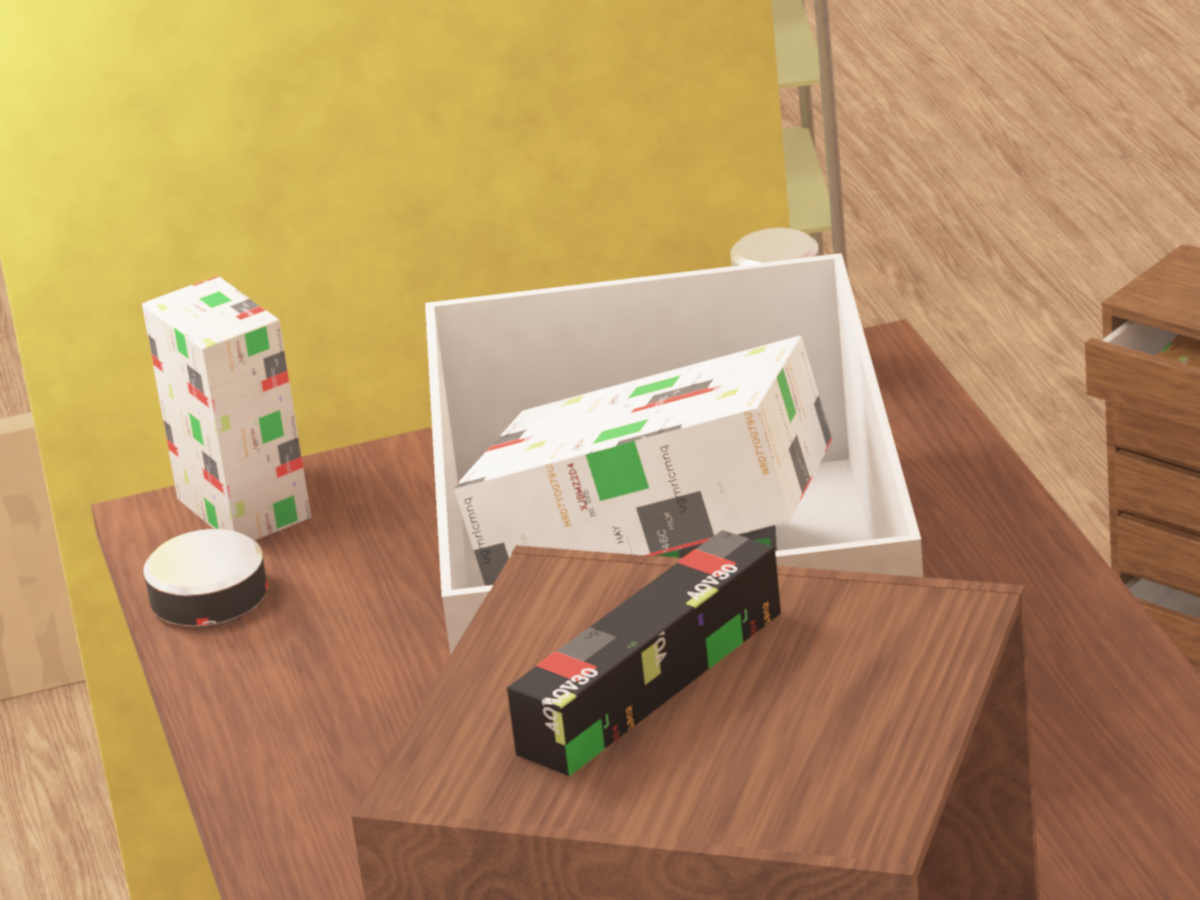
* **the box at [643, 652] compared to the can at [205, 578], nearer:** box
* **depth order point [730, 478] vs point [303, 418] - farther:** point [303, 418]
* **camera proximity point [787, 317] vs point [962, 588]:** point [962, 588]
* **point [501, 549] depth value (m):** 2.37
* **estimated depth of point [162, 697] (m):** 2.54
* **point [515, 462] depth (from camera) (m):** 2.39
